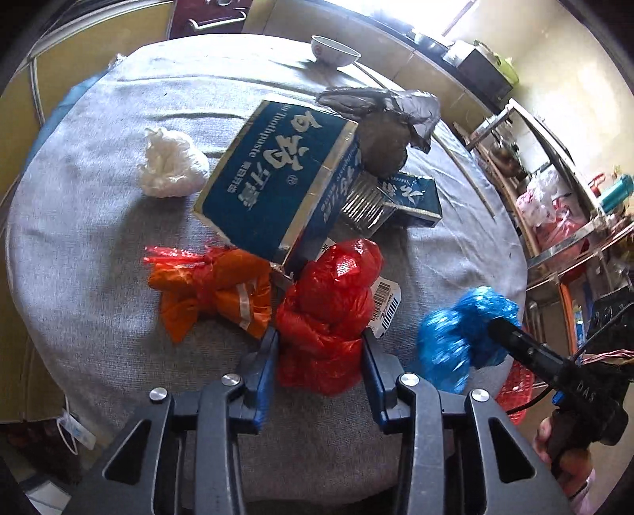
Q1. Depth reading at point [304, 305]?
A1. Maybe 107 millimetres.

Q2. Depth reading at point [339, 231]?
A2. Maybe 195 millimetres.

Q3. Depth reading at point [420, 384]?
A3. Maybe 73 millimetres.

Q4. Depth reading at point [192, 170]?
A4. Maybe 136 millimetres.

Q5. Depth reading at point [403, 231]?
A5. Maybe 235 millimetres.

Q6. Depth reading at point [400, 220]?
A6. Maybe 195 millimetres.

Q7. Estimate depth: point [220, 346].
A7. 129 millimetres or so.

